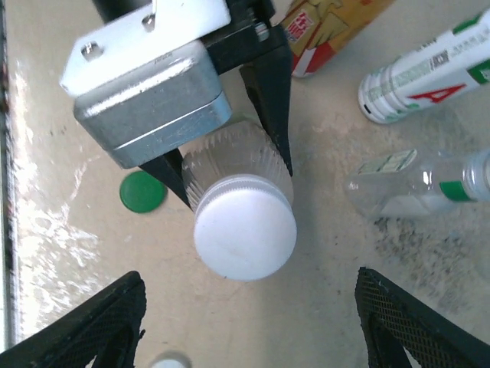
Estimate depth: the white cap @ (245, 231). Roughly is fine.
Estimated at 11 cm.
